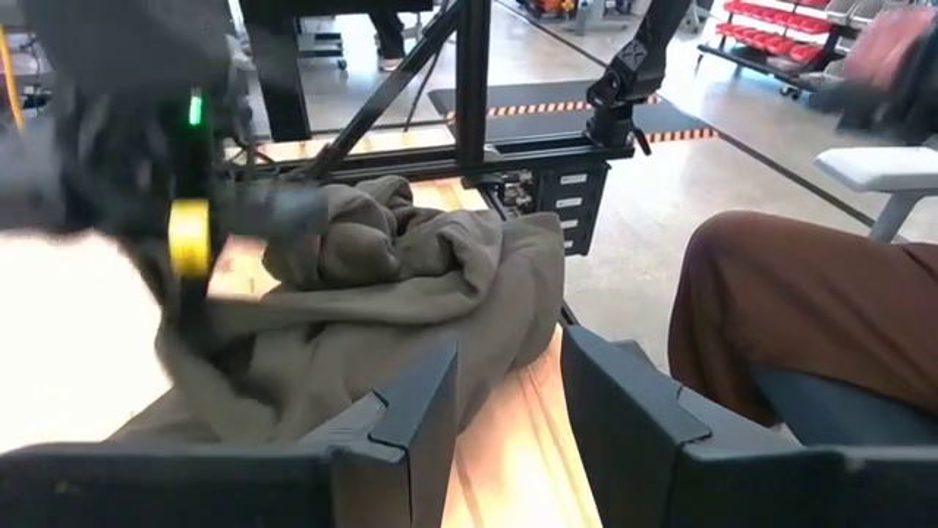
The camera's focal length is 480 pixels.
Tell me how much farther the gripper must advance to line up with the cloth near [487, 292]. Tell me briefly.

I'd say 0.256 m.

